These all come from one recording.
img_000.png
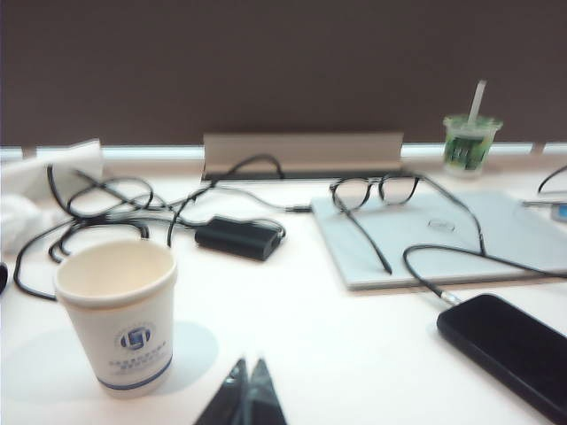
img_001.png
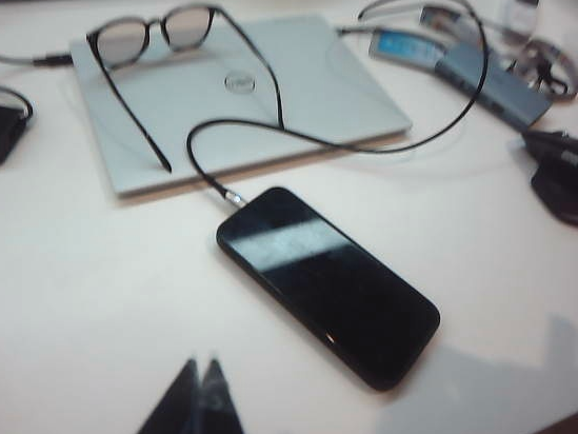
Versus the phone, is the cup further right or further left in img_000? left
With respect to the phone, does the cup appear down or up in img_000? up
